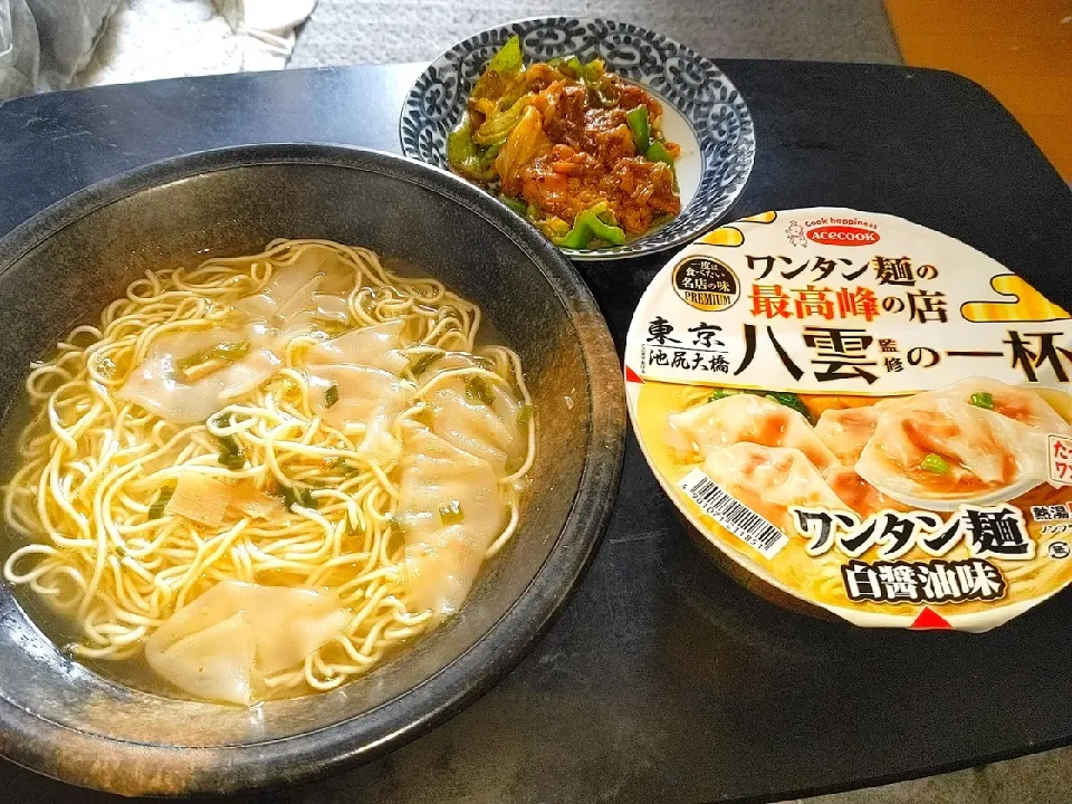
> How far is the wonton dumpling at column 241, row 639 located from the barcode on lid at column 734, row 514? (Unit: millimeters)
157 millimeters.
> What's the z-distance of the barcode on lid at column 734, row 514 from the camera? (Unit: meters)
0.336 meters.
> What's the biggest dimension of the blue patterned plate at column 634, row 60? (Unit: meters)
0.152 meters.
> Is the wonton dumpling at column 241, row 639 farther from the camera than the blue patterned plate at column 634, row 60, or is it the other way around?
The blue patterned plate.
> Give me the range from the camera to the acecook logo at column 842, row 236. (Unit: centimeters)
40.3 centimeters.
